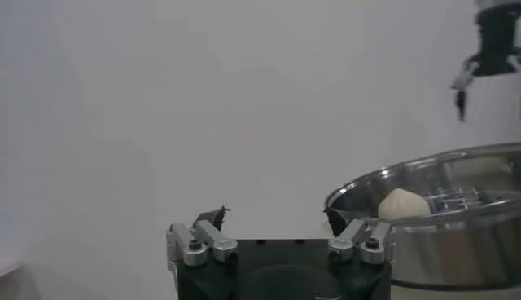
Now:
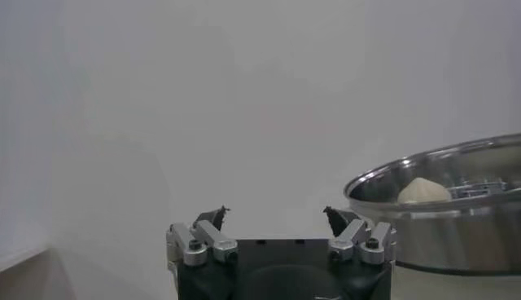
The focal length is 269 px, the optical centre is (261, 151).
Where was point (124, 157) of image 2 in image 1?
[103, 169]
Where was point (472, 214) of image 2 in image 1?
[448, 229]
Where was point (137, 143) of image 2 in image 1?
[117, 155]
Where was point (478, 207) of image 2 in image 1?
[453, 222]
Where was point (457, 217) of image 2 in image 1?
[434, 232]
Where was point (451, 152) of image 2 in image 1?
[428, 163]
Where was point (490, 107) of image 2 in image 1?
[463, 115]
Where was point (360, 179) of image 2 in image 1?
[341, 191]
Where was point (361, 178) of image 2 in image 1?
[341, 190]
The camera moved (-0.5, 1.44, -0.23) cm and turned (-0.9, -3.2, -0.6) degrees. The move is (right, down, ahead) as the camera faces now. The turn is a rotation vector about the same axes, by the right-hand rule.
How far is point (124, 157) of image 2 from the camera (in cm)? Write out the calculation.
Same point in image 1: (103, 169)
Lens distortion: small
With the camera's turn undone = (103, 169) rotated by (0.9, 3.2, 0.6) degrees = (123, 163)
Disparity in y = 163 − 157 = 6 px, too small to triangulate
Estimated depth ≈ 66.9 cm
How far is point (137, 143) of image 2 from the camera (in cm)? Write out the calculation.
Same point in image 1: (117, 155)
Lens distortion: small
With the camera's turn undone = (117, 155) rotated by (0.9, 3.2, 0.6) degrees = (136, 149)
Disparity in y = 149 − 143 = 6 px, too small to triangulate
Estimated depth ≈ 66.7 cm
